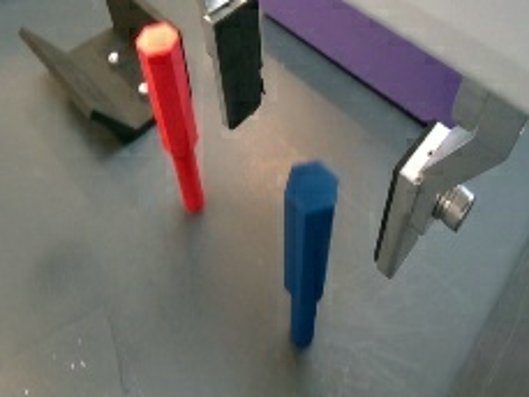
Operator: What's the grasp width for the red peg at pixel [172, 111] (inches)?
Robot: 0.8in
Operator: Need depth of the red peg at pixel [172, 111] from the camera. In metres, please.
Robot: 0.206m
